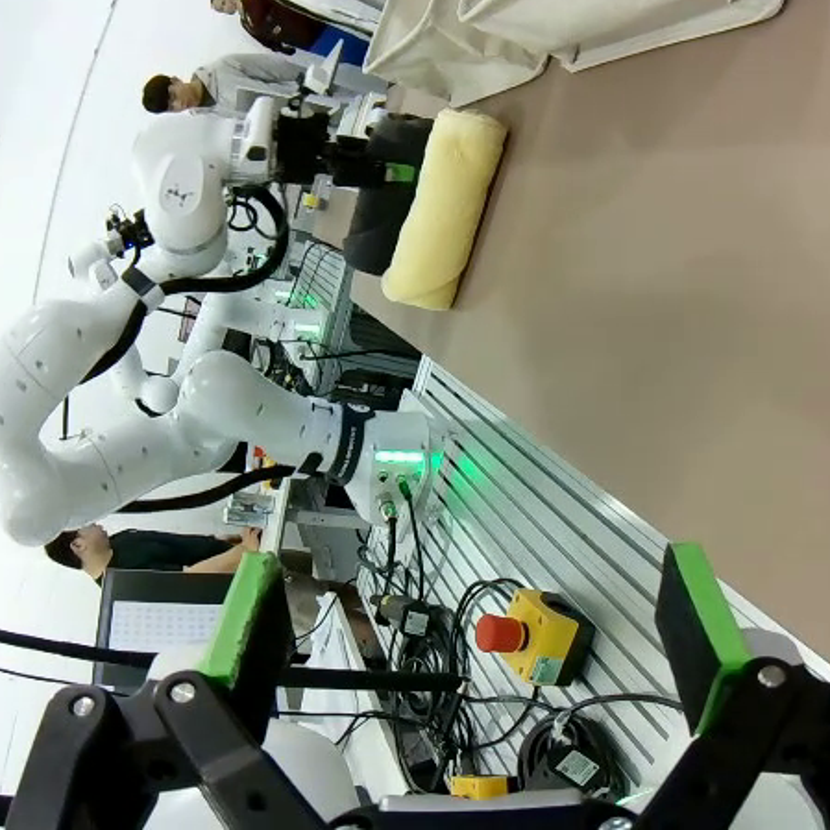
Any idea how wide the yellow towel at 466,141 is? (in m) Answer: It's about 0.068 m across.
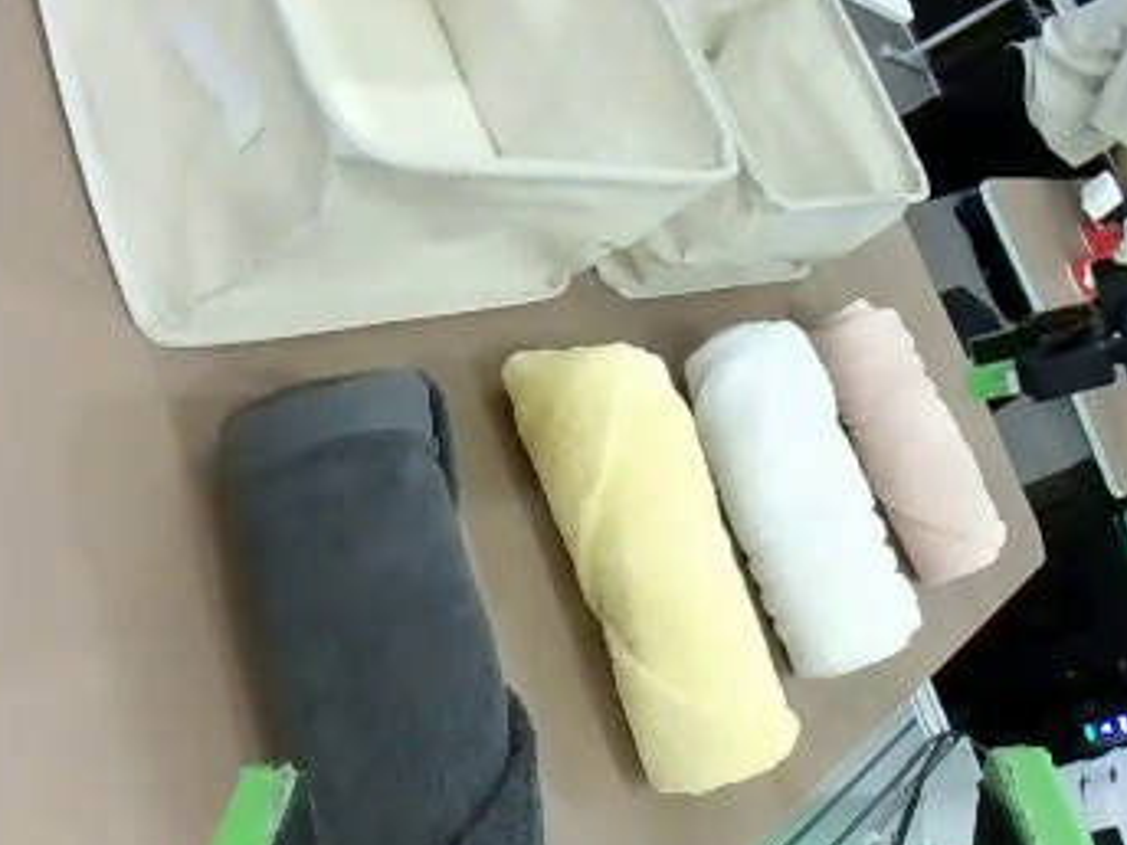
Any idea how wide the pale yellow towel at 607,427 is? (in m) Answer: It's about 0.072 m across.
